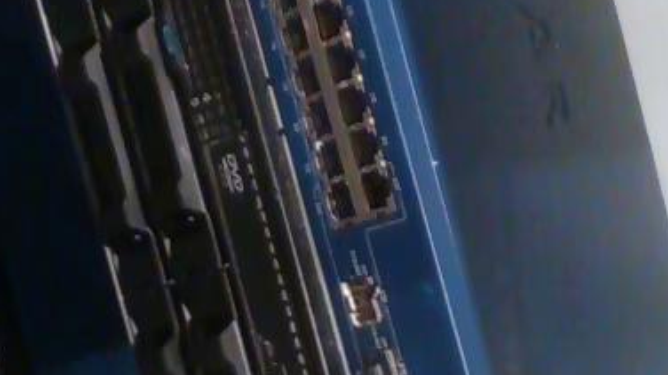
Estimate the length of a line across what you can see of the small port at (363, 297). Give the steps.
Actual size ≈ 1.7 cm
Opposite edges: (357, 276), (371, 324)
Size in the image = √((371 − 357)² + (324 − 276)²) = 50 px
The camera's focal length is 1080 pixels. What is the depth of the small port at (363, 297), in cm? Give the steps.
Depth = focal length × actual size ÷ size in the image = 1080 × 1.7 ÷ 50 = 36.7 cm
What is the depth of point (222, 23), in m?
0.362
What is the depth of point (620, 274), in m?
0.446
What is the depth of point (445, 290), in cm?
34.1
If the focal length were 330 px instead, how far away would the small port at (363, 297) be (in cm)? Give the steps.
Depth = focal length × actual size ÷ size in the image = 330 × 1.7 ÷ 50 = 11.2 cm
